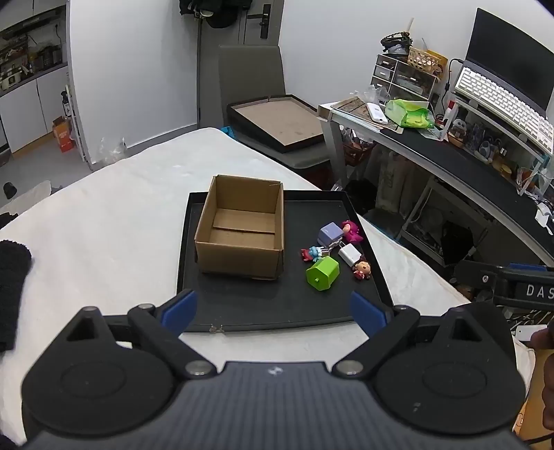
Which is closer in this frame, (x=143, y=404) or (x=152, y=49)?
(x=143, y=404)

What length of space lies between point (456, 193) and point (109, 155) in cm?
176.8

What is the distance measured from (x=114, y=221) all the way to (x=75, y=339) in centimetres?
59.1

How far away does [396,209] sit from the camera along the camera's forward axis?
2.928 ft

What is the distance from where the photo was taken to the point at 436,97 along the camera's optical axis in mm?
684

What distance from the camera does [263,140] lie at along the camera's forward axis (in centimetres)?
91.1

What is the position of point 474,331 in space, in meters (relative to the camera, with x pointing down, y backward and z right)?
(0.036, -0.067, 0.072)

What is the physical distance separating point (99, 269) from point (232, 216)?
0.33 metres

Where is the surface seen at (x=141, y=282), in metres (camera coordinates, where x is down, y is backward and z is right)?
(0.102, -0.448, -0.258)

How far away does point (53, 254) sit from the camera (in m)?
0.45

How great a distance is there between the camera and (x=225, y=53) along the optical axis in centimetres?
86.7

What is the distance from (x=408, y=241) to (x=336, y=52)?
2.872 ft

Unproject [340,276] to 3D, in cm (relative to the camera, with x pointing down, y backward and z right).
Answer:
(9.5, -51.8, 13.8)

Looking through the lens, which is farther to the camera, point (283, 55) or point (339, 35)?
point (283, 55)

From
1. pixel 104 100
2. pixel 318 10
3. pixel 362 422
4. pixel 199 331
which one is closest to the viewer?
pixel 362 422

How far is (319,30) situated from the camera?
34.77 inches

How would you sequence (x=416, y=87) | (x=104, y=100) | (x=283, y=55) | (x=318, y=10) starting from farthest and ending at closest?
(x=104, y=100) → (x=283, y=55) → (x=318, y=10) → (x=416, y=87)

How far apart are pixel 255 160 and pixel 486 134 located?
2.519 ft

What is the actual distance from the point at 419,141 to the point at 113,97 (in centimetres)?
164.3

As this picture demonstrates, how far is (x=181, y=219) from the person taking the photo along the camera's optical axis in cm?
58.1

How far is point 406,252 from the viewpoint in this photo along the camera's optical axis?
0.57m

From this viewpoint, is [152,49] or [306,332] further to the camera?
[152,49]

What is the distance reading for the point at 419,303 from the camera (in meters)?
0.47
